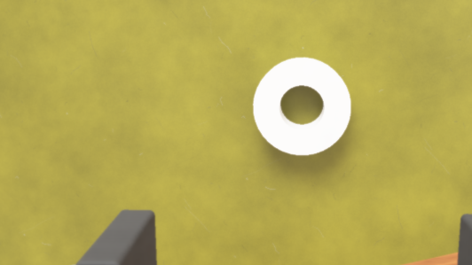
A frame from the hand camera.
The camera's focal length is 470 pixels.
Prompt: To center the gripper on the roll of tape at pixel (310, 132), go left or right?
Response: right

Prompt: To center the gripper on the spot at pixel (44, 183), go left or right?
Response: left

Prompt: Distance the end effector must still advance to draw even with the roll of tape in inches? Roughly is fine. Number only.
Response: 8

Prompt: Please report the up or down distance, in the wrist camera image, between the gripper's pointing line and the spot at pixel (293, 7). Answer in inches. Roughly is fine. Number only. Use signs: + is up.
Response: +3

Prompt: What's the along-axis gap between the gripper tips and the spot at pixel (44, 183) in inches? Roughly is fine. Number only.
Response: 9

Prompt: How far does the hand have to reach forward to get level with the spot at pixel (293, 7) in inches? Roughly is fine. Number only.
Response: 9

